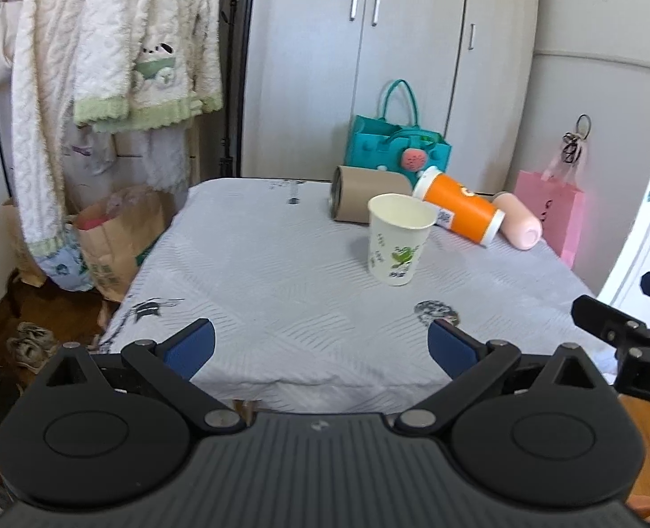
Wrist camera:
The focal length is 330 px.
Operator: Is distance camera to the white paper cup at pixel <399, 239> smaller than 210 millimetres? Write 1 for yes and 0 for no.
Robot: 0
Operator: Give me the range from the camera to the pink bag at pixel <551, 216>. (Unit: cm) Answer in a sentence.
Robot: The distance from the camera to the pink bag at pixel <551, 216> is 90.0 centimetres.
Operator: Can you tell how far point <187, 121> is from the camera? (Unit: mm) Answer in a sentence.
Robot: Point <187, 121> lies at roughly 785 millimetres from the camera.
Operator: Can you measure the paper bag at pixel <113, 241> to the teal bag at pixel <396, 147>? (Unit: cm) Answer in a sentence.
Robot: The straight-line distance between the paper bag at pixel <113, 241> and the teal bag at pixel <396, 147> is 88.4 centimetres.
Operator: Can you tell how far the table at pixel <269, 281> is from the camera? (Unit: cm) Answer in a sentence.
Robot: From the viewpoint of this photo, the table at pixel <269, 281> is 33.4 centimetres away.
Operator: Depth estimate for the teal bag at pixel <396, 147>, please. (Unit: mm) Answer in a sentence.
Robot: The teal bag at pixel <396, 147> is at a depth of 890 millimetres.
